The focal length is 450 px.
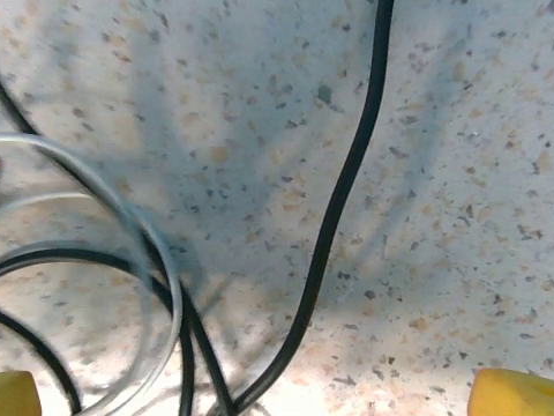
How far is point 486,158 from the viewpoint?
10.4 centimetres

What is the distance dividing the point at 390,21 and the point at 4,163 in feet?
0.310

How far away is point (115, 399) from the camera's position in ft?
0.365

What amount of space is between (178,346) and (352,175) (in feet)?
0.193

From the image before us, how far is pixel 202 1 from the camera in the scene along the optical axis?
0.100 m

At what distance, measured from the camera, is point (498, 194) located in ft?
0.345

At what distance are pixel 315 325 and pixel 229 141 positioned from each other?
1.90 inches

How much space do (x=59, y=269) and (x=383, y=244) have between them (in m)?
0.079

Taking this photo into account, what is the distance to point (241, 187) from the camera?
0.344 ft

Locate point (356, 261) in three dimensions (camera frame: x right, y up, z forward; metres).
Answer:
(0.018, -0.013, 0.107)

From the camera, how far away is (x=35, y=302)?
4.26 inches

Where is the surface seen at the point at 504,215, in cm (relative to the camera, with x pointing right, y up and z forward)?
(5.2, -0.2, 10.6)

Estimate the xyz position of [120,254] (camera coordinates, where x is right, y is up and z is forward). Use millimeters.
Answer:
(-38, -11, 107)

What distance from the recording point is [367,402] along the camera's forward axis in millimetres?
111

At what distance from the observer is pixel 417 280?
107 mm

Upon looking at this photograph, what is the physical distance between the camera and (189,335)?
0.108 m

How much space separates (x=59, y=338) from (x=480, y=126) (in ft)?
0.368
